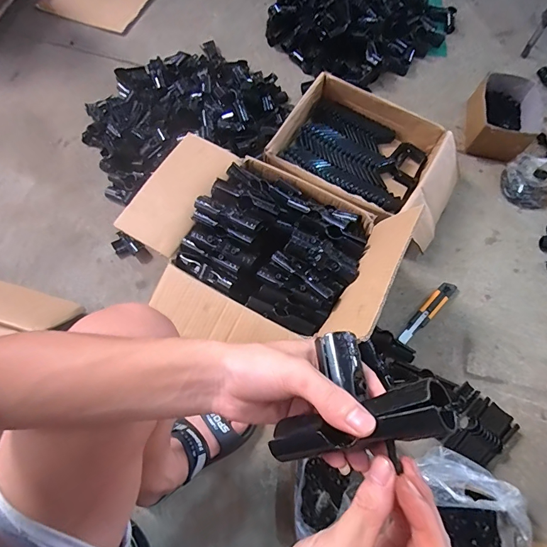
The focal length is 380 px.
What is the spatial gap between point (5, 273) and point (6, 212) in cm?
16.1

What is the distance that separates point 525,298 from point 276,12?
1.002 meters

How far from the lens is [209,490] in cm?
70.6

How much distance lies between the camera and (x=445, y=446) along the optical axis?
72.2 cm

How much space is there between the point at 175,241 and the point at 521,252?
2.582ft

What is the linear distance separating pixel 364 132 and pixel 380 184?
152 millimetres

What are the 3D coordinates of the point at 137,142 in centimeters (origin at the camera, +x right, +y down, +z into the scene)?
(-32.1, -30.9, 89.9)

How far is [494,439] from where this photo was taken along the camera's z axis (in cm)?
71.6

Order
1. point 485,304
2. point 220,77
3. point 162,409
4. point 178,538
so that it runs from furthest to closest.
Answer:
point 220,77, point 485,304, point 178,538, point 162,409

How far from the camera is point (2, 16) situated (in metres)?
1.043

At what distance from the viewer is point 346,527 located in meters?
0.230

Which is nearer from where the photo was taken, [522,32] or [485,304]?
[485,304]

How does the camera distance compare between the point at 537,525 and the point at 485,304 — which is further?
the point at 485,304

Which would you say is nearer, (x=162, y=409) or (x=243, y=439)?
(x=162, y=409)

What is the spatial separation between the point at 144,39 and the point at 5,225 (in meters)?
0.685

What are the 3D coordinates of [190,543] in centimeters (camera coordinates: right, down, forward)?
(-14.8, 48.1, 68.0)

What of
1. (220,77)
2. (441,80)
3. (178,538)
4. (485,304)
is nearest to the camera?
(178,538)

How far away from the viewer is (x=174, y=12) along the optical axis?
1.154 metres

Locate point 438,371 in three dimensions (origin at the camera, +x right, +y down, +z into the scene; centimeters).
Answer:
(34.1, 20.2, 78.7)

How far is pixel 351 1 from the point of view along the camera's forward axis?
1.023 meters

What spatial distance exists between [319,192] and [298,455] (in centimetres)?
61.0

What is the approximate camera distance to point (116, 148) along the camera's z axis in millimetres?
922

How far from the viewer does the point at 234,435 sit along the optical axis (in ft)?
2.321
